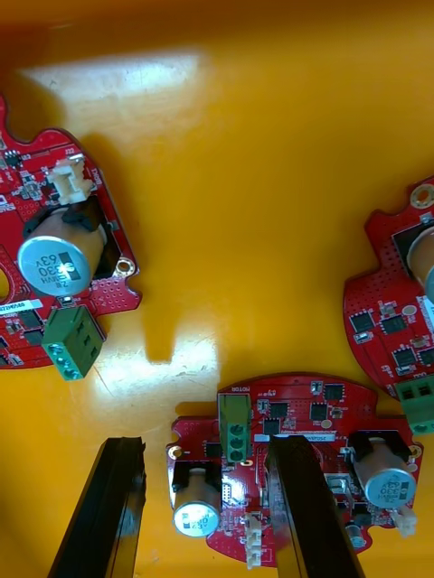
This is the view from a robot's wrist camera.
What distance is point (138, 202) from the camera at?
around 0.09 metres
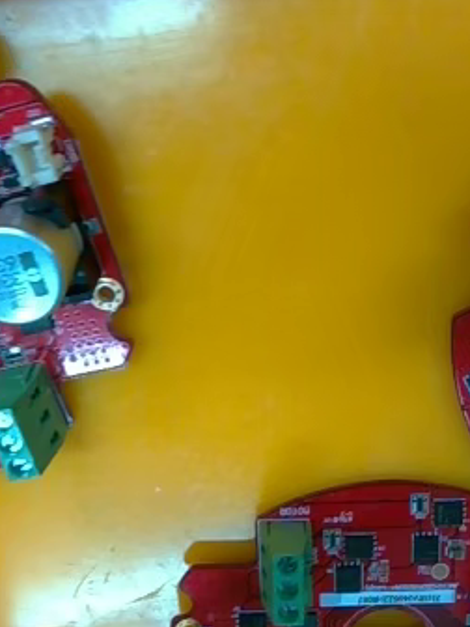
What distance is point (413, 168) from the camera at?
around 0.13 metres
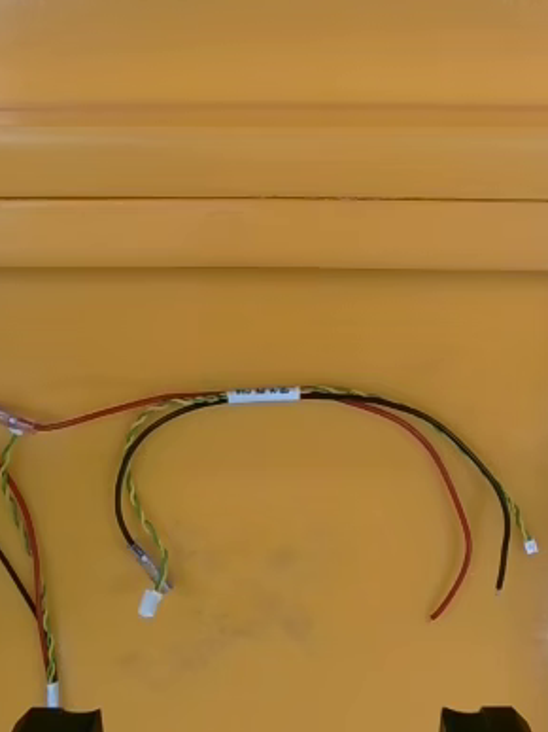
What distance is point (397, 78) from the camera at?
around 0.21 metres
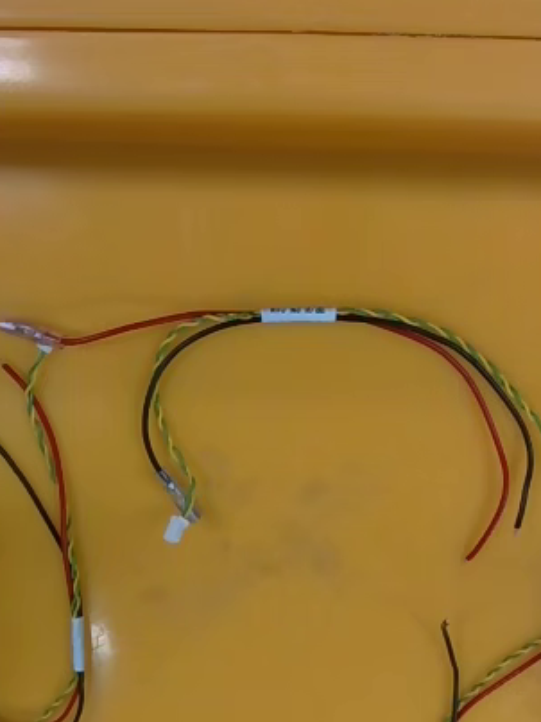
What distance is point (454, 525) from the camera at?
around 0.24 metres
